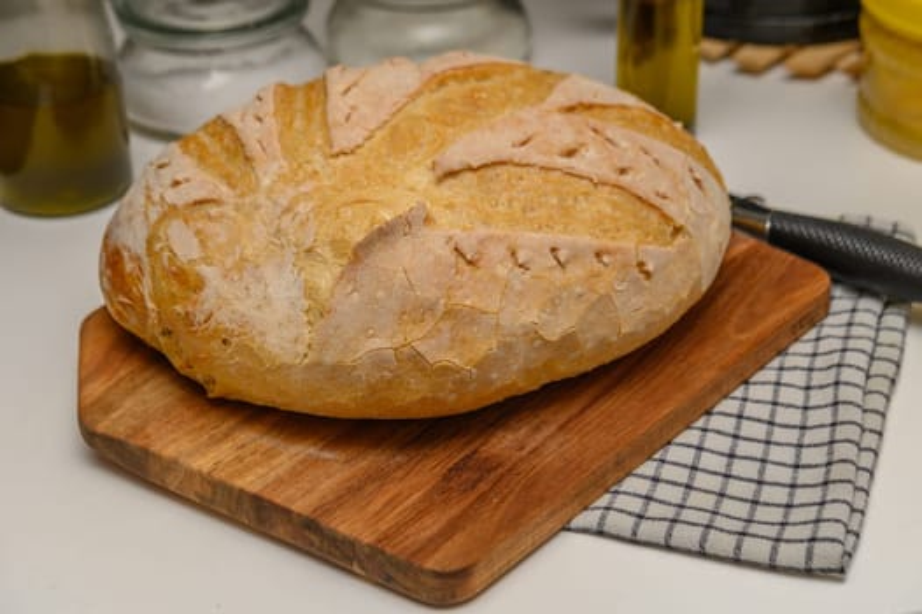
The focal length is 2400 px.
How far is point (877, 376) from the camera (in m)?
1.108
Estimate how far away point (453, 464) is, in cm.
104.5
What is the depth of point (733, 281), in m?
1.155
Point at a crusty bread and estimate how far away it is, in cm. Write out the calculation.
Position in the image: (416, 237)
Edges: (106, 269), (726, 206)
Size in the image = sqrt((726 - 106)**2 + (269 - 206)**2) = 623 px
Physical size ~ 27.8 cm
Depth = focal length * physical size / size in the image = 2400 * 27.8 / 623 = 107.1 cm
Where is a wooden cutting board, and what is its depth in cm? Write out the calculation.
Position in the image: (442, 467)
Edges: (106, 456), (826, 309)
Size in the image = sqrt((826 - 106)**2 + (456 - 309)**2) = 735 px
Physical size ~ 32.2 cm
Depth = focal length * physical size / size in the image = 2400 * 32.2 / 735 = 105.1 cm
